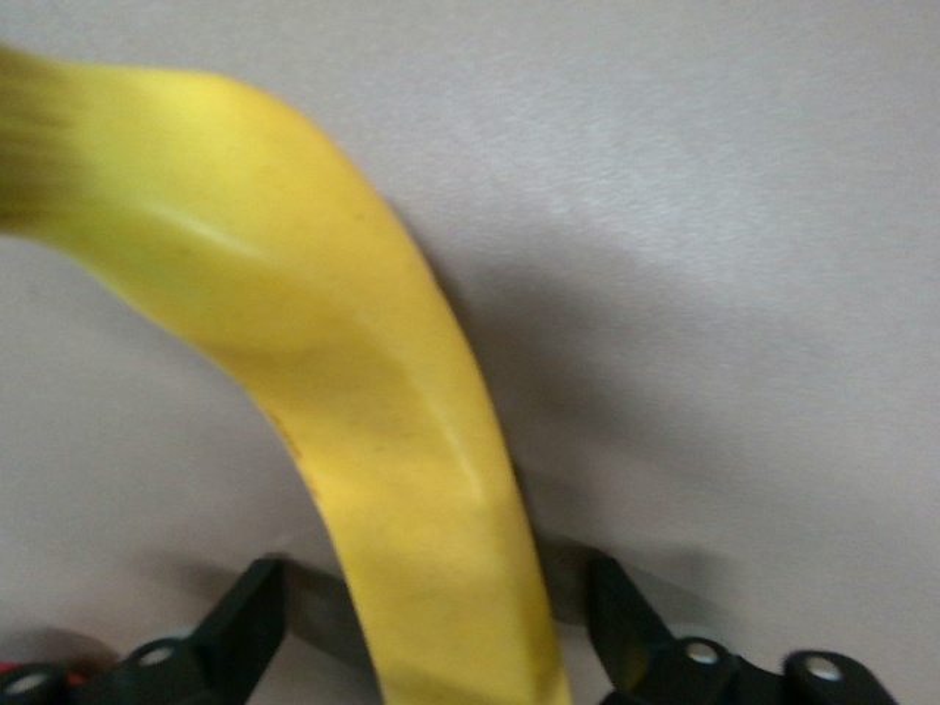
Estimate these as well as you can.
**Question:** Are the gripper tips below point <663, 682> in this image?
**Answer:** No.

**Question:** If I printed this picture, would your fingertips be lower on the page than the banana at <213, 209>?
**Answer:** Yes.

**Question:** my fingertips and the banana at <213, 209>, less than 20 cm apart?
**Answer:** Yes.

